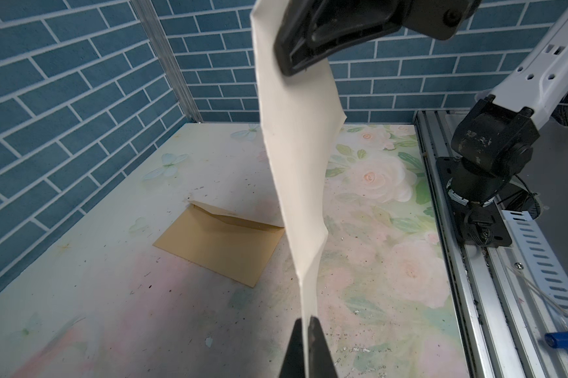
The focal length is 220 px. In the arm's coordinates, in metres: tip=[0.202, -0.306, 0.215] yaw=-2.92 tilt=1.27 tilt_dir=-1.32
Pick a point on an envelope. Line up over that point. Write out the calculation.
Envelope: at (221, 244)
Where the gripper would land: (303, 327)
Offset right in the image ≈ -0.166 m
Offset up in the image ≈ 0.199 m
Image right, in the arm's axes = (cos(yaw), sin(yaw)) = (cos(-2.92), sin(-2.92)) = (-0.976, -0.220)
Image up, in the arm's axes = (-sin(yaw), cos(yaw)) = (0.220, -0.976)
Move = offset right × image right + offset up × image up = -0.166 × (-0.976, -0.220) + 0.199 × (0.220, -0.976) = (0.206, -0.158) m
Goal = tip + move = (0.202, -0.306) + (0.206, -0.158) = (0.408, -0.464) m
Distance to move = √(0.206² + (-0.158)²) = 0.260 m
Lined up already (within 0.02 m)? 0.260 ≥ 0.02, so no
